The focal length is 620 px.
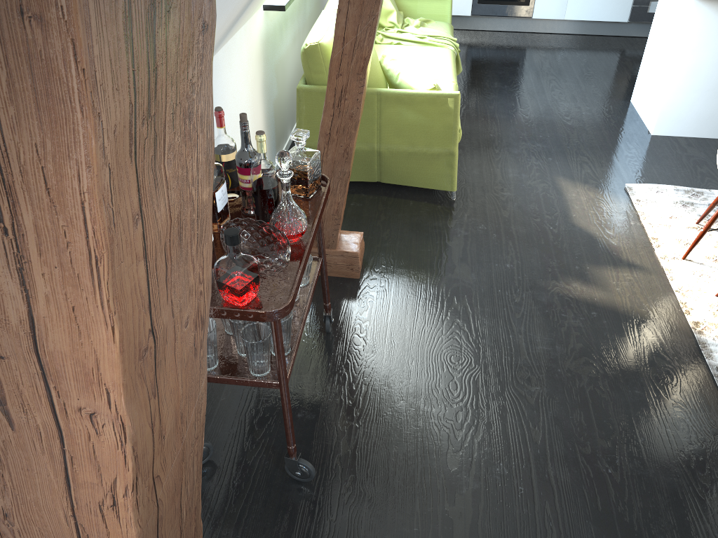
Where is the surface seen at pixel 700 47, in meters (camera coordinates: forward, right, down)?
(3.85, 2.12, -1.37)

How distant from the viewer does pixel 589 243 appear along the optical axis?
3.15 meters

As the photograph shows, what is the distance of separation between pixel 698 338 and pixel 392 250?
1.39 m

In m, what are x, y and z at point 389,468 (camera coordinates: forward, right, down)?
(2.06, 0.10, 0.66)

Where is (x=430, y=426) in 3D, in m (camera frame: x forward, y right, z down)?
(2.20, 0.25, 0.56)

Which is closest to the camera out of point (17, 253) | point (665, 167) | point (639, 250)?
point (17, 253)

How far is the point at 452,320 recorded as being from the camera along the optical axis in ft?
8.74

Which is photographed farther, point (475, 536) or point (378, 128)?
point (378, 128)

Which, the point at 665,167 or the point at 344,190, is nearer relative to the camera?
the point at 344,190

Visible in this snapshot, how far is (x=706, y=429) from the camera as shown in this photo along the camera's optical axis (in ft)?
7.23

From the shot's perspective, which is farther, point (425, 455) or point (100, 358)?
point (425, 455)

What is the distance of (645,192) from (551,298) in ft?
4.04

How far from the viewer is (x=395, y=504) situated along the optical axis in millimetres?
1957

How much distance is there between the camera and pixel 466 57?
18.1 feet

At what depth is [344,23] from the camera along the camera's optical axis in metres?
2.23

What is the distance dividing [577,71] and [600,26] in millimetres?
1152

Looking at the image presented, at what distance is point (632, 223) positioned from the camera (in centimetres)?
330

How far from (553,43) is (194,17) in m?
6.20

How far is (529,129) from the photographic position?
14.0 ft

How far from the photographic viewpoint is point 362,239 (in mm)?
2929

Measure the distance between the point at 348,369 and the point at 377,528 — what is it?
674 millimetres

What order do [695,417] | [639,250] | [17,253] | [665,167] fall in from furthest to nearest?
[665,167], [639,250], [695,417], [17,253]

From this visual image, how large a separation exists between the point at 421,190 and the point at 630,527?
7.01 ft
